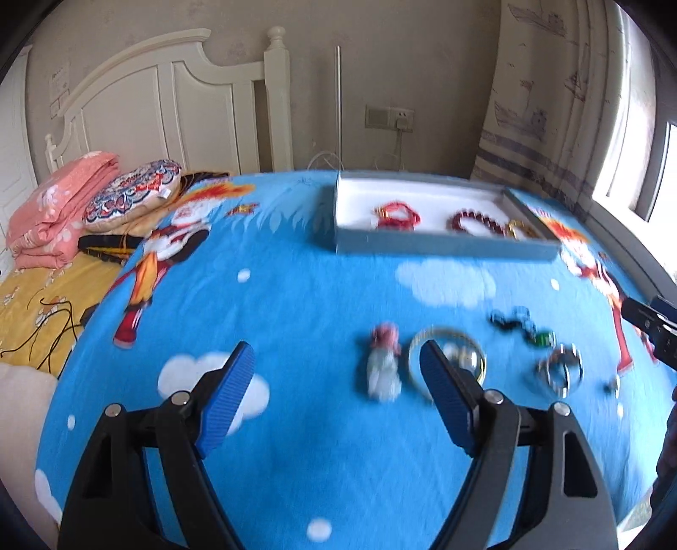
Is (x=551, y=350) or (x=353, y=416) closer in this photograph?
(x=353, y=416)

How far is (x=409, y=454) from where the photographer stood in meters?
0.123

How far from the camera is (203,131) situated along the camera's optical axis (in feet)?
2.533

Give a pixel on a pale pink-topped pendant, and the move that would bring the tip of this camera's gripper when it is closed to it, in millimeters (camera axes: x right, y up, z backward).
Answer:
(383, 363), offset (29, -20, -28)

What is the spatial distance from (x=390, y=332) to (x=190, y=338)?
15.6cm

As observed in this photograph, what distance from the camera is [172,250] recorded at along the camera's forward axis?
27.4 cm

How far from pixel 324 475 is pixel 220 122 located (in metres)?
1.023

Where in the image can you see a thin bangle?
(483, 367)

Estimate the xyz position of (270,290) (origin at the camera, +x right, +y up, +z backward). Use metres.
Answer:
(-0.059, -0.011, -0.225)

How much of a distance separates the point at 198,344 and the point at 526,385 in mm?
256

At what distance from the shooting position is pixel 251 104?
0.723m

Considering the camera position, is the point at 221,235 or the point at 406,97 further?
the point at 406,97

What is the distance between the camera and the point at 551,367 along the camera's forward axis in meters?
0.153

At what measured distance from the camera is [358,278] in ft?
0.774

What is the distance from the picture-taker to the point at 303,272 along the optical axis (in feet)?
0.797

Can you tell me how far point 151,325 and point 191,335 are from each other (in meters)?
0.049

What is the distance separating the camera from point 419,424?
137 mm

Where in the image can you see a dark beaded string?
[513,323]

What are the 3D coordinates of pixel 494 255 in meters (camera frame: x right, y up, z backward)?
(0.177, 0.025, -0.256)

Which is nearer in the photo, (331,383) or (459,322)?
(331,383)
